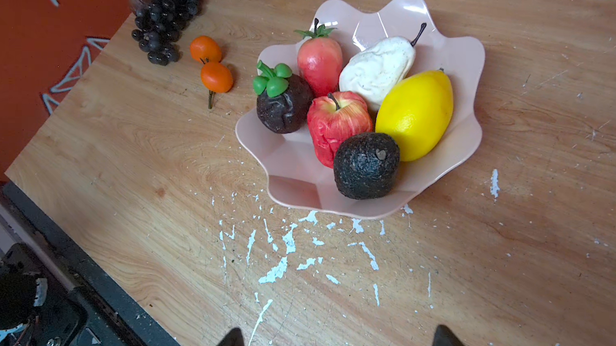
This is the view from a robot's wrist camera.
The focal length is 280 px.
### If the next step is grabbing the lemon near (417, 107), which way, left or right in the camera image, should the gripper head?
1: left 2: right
2

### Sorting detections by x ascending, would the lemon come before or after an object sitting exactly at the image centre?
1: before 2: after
2

